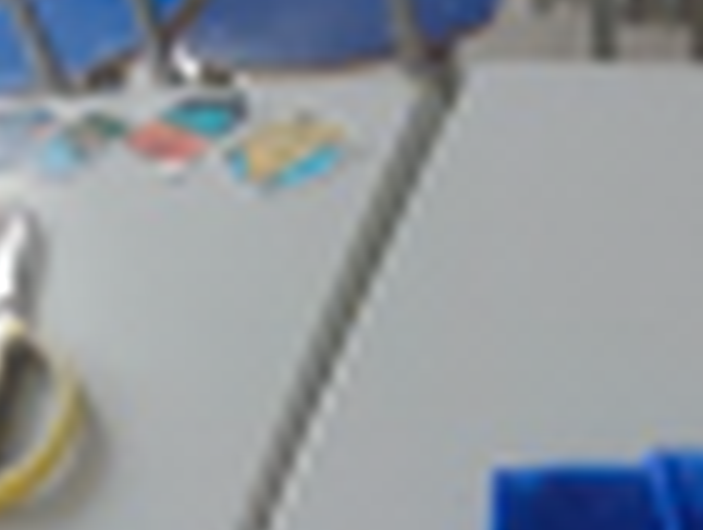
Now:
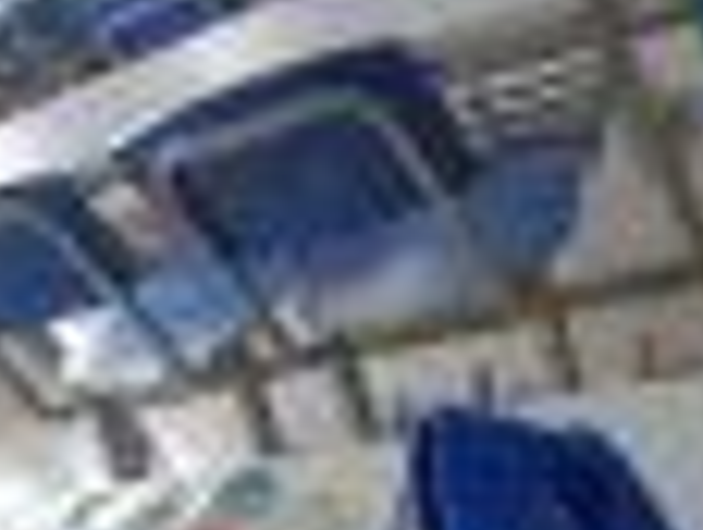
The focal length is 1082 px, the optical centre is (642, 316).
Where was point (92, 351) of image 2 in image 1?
out of view
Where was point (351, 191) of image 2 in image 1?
out of view
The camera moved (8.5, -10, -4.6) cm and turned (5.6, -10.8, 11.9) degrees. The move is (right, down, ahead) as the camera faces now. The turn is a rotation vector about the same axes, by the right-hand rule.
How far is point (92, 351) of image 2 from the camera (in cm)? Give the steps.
Match in image 1: out of view, so can't triangulate
Depth: about 151.9 cm
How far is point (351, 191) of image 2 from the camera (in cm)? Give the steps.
Match in image 1: out of view, so can't triangulate
Depth: about 107.8 cm
